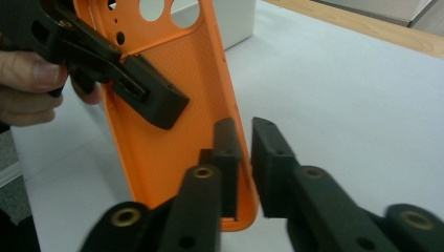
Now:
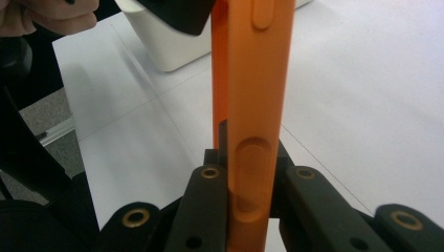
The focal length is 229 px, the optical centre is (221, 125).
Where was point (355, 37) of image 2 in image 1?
[287, 65]
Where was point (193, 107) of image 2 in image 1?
hidden
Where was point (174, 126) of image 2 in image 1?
hidden
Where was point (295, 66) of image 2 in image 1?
[239, 93]
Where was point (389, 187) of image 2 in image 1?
hidden
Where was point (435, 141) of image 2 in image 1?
[352, 147]
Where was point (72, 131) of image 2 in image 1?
[21, 176]
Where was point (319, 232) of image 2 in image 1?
on the gripper
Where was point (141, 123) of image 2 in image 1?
[95, 156]
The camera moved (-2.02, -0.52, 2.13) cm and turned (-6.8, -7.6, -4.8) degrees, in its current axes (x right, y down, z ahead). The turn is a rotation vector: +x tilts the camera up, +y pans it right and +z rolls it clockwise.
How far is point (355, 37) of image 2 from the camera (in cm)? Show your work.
Same point in image 1: (287, 65)
Lens distortion: small
Corrected for the turn = (287, 65) rotated by (6.8, 7.6, 4.8) degrees = (331, 39)
Parallax in x = 331 − 355 = -24 px
Pixels from centre = 331 − 221 = 110 px
Depth = (focal length × move right − pixels from centre × move ahead) / parallax = (229 × (-2.02) − 110 × 2.13) / (-24) = (-462.58 − 234.3) / (-24) = -696.88 / (-24) = 29.0 cm
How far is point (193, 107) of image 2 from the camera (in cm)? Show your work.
Same point in image 1: hidden, so can't triangulate
Depth ≈ 26.9 cm
